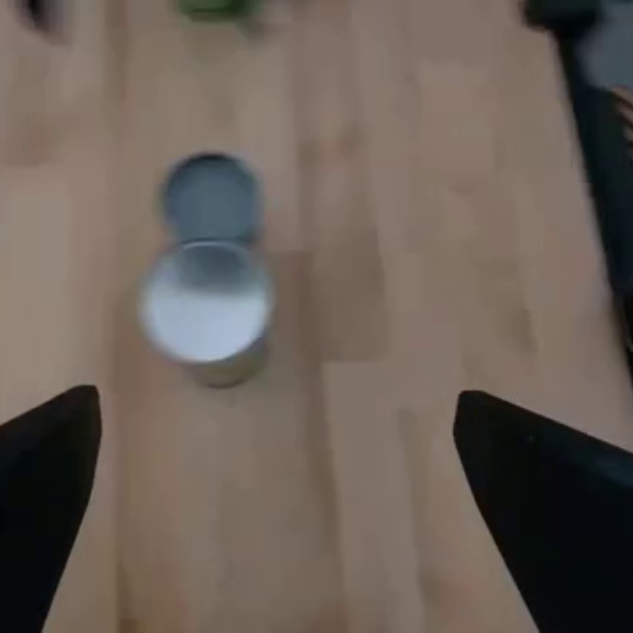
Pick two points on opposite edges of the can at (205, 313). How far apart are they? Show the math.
Actual size: about 6.8 cm
Endpoints: (139, 313), (271, 313)
Apparent size = 271 - 139 = 132 px
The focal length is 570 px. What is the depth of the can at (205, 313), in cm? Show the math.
Distance from the camera = focal length * actual size / apparent size = 570 * 6.8 / 132 = 29.4 cm
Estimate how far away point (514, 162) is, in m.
0.41
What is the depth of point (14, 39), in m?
0.45
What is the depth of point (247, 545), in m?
0.35
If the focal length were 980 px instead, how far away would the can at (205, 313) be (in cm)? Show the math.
Distance from the camera = focal length * actual size / apparent size = 980 * 6.8 / 132 = 50.5 cm
